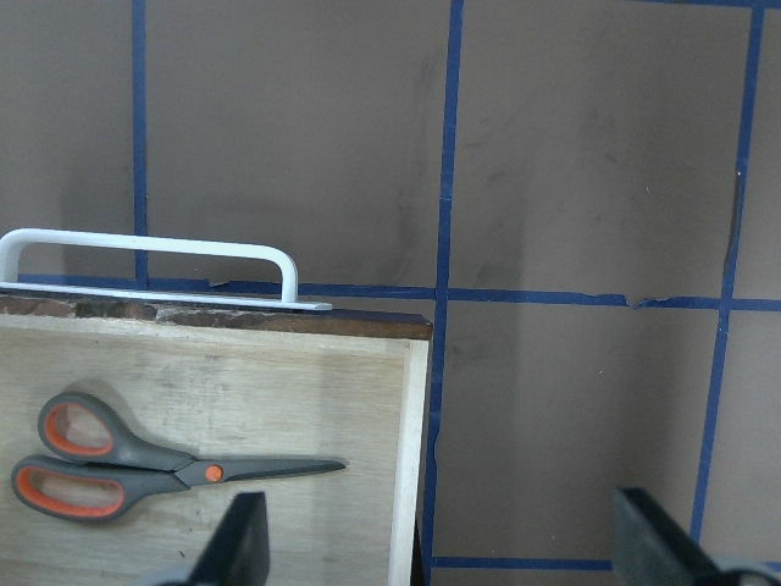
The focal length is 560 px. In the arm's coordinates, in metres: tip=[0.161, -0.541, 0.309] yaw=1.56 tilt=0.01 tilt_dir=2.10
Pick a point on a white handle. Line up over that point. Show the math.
White handle: pixel (161, 244)
Where the gripper would land: (412, 376)
Error right in the image ≈ -0.137 m
Error up in the image ≈ 0.074 m
Image right, in the arm's axes = (cos(yaw), sin(yaw)) = (cos(1.56), sin(1.56)) = (0.011, 1.000)
Image up, in the arm's axes = (-sin(yaw), cos(yaw)) = (-1.000, 0.011)
Move = error right * image right + error up * image up = -0.137 * (0.011, 1.000) + 0.074 * (-1.000, 0.011) = (-0.076, -0.136) m
Goal = tip + move = (0.161, -0.541) + (-0.076, -0.136) = (0.085, -0.677) m
Distance to move = sqrt((-0.076)^2 + (-0.136)^2) = 0.156 m
Already lined up (within 0.02 m)? 0.156 >= 0.02, so no
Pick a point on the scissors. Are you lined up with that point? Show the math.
Scissors: pixel (136, 458)
Where the gripper would land: (412, 376)
Error right in the image ≈ -0.167 m
Error up in the image ≈ -0.056 m
Image right, in the arm's axes = (cos(yaw), sin(yaw)) = (cos(1.56), sin(1.56)) = (0.011, 1.000)
Image up, in the arm's axes = (-sin(yaw), cos(yaw)) = (-1.000, 0.011)
Move = error right * image right + error up * image up = -0.167 * (0.011, 1.000) + (-0.056) * (-1.000, 0.011) = (0.054, -0.168) m
Goal = tip + move = (0.161, -0.541) + (0.054, -0.168) = (0.215, -0.709) m
Distance to move = sqrt(0.054^2 + (-0.168)^2) = 0.176 m
Lined up (within 0.02 m)? 0.176 >= 0.02, so no
